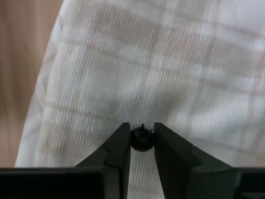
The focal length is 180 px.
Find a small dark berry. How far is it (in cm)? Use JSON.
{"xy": [142, 140], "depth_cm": 9.7}
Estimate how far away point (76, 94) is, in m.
0.101
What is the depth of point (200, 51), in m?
0.114
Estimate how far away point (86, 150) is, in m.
0.105
